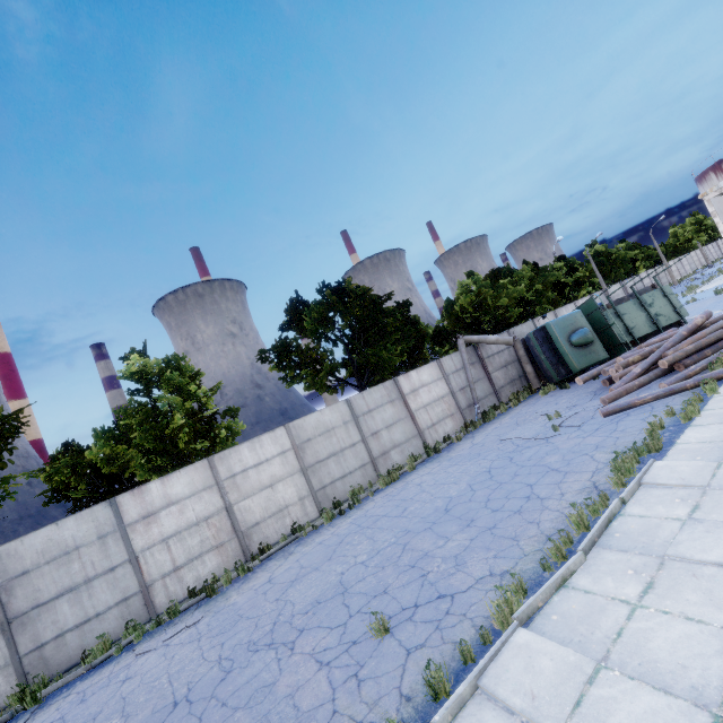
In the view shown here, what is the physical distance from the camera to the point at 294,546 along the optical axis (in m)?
11.8

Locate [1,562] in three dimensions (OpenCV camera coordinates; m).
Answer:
(-9.46, 5.27, 9.51)

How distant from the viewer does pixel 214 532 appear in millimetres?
11938

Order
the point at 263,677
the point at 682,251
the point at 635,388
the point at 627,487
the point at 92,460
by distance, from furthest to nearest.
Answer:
the point at 682,251, the point at 92,460, the point at 635,388, the point at 627,487, the point at 263,677

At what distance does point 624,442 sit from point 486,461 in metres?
4.05

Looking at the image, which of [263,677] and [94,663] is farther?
[94,663]

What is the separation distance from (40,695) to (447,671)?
10124mm

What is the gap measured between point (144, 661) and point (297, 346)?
13002mm

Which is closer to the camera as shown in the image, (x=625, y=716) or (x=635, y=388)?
(x=625, y=716)

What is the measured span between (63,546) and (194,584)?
12.5 ft

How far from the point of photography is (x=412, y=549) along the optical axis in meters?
8.24

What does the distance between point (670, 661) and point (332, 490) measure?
11515 mm

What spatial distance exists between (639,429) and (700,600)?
6.33 m

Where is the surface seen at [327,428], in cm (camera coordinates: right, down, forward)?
(-141, 275, 1478)

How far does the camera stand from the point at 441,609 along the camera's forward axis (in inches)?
232

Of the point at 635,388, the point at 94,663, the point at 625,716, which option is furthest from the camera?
the point at 635,388

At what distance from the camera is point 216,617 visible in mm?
9039

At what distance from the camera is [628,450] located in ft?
25.7

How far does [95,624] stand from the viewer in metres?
10.0

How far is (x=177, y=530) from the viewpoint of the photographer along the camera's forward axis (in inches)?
452

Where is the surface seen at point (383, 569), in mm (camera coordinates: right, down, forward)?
(481, 4554, 7898)

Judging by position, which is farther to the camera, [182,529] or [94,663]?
[182,529]

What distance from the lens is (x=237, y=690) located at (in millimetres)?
6008
